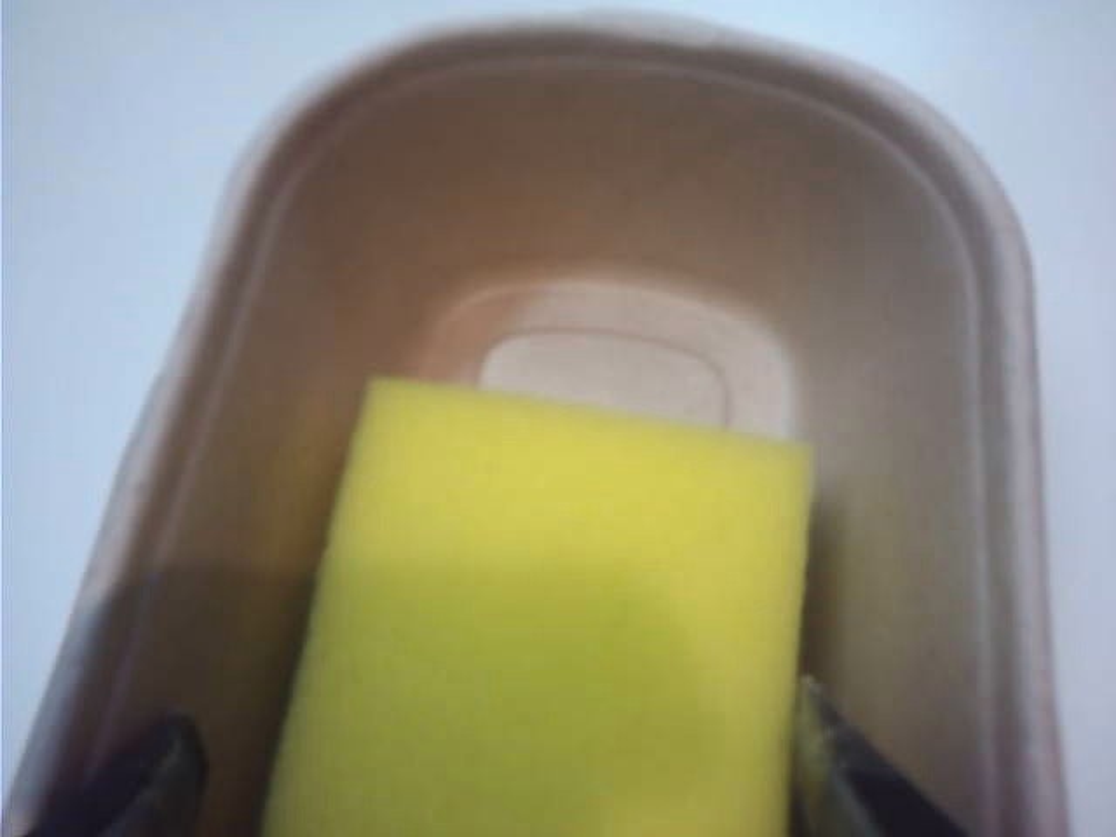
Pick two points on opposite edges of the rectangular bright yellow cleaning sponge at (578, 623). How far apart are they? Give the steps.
Physical span ≈ 6.5 cm
Edge pixels: (315, 607), (795, 638)
Span in the image = sqrt((795 - 315)^2 + (638 - 607)^2) = 481 px
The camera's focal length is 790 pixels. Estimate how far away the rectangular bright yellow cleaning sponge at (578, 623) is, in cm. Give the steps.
Distance from the camera = focal length * physical span / span in the image = 790 * 6.5 / 481 = 10.7 cm
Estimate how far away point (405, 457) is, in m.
0.115
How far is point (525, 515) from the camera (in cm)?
11.1
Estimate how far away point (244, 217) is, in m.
0.118
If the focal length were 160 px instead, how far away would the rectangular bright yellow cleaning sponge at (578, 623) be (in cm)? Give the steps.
Distance from the camera = focal length * physical span / span in the image = 160 * 6.5 / 481 = 2.2 cm
